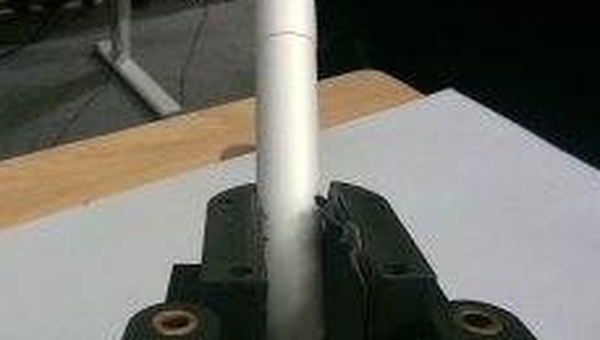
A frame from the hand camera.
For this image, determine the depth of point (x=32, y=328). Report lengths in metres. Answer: I'd say 0.275 m.
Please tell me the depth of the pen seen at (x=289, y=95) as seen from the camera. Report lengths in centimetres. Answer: Around 9.7 cm.
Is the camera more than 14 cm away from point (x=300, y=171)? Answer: nope
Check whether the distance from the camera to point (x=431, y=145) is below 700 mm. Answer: yep
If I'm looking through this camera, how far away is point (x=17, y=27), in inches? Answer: It's 76.2 in away.
